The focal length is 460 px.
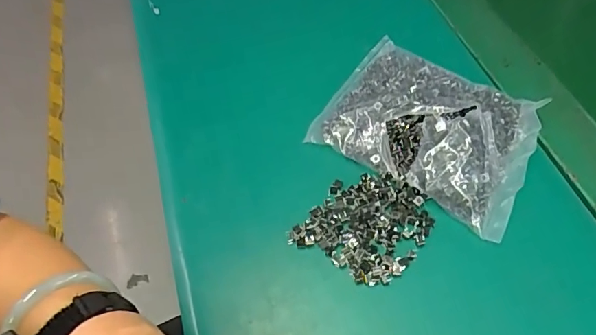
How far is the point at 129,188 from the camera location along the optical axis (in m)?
1.920

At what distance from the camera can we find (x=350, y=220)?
0.339 m

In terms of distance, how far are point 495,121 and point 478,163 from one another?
45mm

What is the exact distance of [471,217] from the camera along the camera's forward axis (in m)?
0.333

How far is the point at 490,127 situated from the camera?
360 millimetres

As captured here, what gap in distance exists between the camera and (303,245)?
1.099 feet

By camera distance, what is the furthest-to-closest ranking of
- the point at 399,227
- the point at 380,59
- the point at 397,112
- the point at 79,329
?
the point at 380,59 > the point at 397,112 > the point at 399,227 > the point at 79,329

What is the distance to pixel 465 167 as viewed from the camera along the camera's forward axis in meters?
0.339

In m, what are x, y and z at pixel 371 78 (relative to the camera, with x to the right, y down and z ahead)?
(0.065, -0.078, 0.405)

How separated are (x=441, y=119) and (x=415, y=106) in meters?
0.023

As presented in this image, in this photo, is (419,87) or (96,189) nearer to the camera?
(419,87)

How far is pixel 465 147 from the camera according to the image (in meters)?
0.339

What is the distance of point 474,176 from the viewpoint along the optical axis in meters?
0.337

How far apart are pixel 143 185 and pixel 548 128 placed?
1770 mm

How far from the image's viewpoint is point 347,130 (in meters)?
0.374

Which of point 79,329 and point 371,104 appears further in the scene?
point 371,104

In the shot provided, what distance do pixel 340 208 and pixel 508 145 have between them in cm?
14.3

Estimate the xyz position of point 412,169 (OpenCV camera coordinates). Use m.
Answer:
(0.086, 0.002, 0.347)

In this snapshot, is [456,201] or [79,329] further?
[456,201]

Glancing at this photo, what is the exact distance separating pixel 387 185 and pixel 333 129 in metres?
0.065

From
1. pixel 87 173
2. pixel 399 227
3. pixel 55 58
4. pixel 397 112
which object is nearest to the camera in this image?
pixel 399 227

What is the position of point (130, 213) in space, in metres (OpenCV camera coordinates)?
(-0.706, 0.196, 1.965)

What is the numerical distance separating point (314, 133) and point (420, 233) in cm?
12.0
